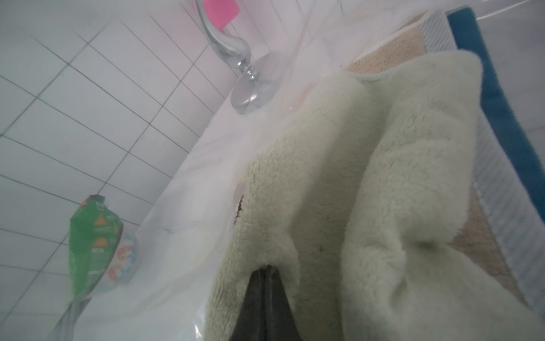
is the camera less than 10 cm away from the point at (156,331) nope
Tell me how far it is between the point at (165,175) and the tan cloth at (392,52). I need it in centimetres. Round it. ~53 cm
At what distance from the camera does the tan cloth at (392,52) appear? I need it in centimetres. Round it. ~16 cm
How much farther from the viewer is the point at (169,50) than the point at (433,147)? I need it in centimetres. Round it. ~39 cm
